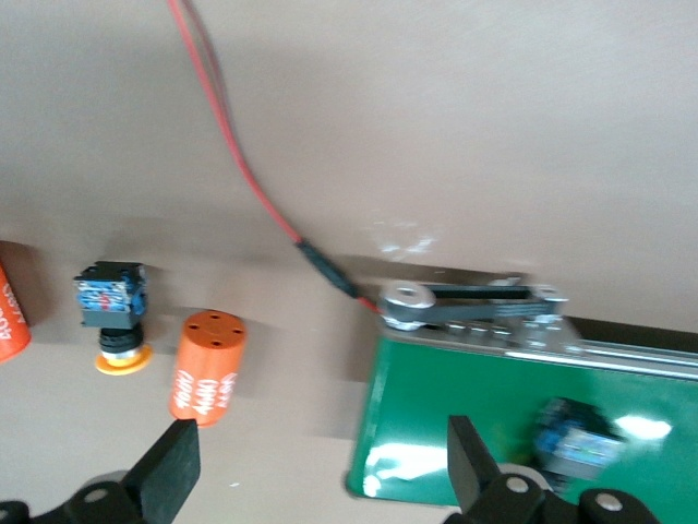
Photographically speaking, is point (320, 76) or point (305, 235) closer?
point (320, 76)

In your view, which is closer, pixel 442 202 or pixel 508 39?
pixel 508 39

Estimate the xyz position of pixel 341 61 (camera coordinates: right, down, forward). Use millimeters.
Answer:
(-6, -119, 243)

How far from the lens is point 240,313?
327 millimetres

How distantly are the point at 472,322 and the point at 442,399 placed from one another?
0.054 m

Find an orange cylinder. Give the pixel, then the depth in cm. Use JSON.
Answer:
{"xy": [207, 366], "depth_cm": 29.6}

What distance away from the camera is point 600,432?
0.861ft

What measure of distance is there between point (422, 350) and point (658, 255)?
7.66 inches

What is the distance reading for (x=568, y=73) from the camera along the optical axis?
0.247 m

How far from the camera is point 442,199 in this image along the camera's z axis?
28.3 cm

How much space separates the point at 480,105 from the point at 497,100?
0.011 m

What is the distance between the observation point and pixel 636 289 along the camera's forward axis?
0.317 meters

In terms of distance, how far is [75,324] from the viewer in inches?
13.06

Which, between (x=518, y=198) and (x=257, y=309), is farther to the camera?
(x=257, y=309)

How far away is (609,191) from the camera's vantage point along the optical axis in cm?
28.1

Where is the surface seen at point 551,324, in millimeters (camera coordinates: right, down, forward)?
(136, 40, 287)

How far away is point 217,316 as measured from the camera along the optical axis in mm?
321

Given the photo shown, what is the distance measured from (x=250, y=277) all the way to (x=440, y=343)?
14.5cm
